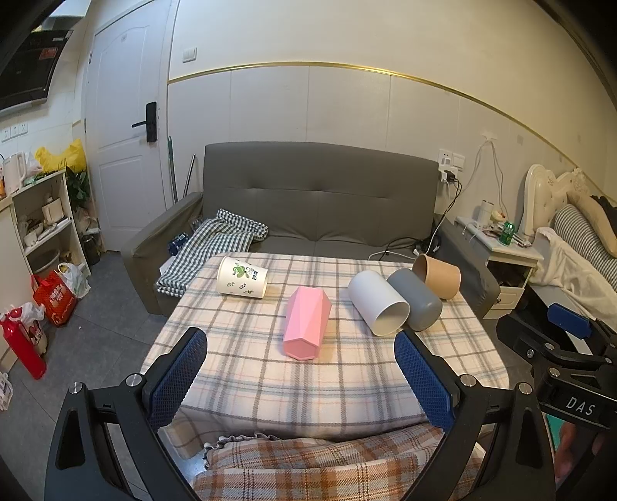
Prompt: If the robot visits the brown cup at pixel (x=442, y=277) first and then the white cup at pixel (x=238, y=277), which way does it travel between them, right or left?
Response: Left.

Prompt: From the camera's view, the space between the white cup at pixel (x=238, y=277) and the brown cup at pixel (x=442, y=277) lies on which side of the brown cup at pixel (x=442, y=277), left or right?
Response: Left.

